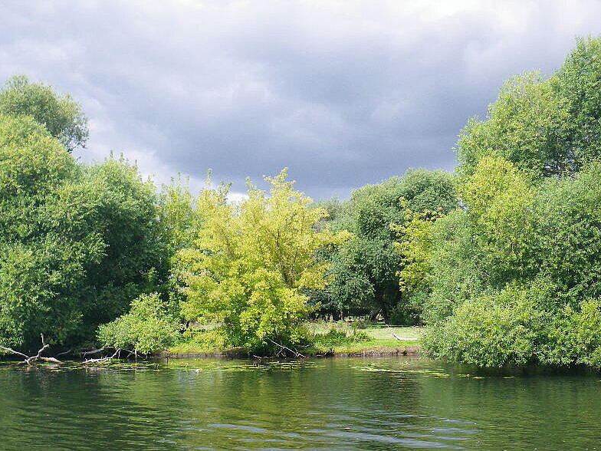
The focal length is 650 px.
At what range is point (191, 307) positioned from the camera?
1895 inches

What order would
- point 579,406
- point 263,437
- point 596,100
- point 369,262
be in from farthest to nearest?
point 369,262 > point 596,100 > point 579,406 > point 263,437

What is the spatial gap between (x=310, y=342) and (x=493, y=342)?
60.0 ft

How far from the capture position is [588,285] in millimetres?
33838

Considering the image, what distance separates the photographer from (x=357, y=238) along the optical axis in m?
68.0

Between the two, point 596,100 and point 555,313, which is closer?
point 555,313

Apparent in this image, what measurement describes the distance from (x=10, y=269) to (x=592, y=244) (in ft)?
119

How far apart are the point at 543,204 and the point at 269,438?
23.7m

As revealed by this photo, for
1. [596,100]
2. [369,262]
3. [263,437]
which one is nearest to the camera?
[263,437]

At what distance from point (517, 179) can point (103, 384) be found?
25.1m

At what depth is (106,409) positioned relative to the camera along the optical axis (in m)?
22.6

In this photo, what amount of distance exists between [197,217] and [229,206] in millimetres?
12383

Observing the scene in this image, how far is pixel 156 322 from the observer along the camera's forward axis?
149 ft

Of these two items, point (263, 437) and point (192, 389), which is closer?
point (263, 437)

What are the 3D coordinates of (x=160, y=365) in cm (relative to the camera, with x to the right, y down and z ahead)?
(-868, 872, 4078)

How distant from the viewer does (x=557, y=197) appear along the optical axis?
3465cm

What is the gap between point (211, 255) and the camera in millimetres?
50392

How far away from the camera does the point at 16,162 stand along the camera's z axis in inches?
1882

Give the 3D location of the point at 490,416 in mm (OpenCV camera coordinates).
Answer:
(5932, 5930, 19907)

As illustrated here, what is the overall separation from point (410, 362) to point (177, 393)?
18.4 metres

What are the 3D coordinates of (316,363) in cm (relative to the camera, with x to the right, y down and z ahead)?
(101, 871, 4075)

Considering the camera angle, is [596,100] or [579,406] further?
[596,100]

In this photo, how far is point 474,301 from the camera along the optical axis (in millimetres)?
34979
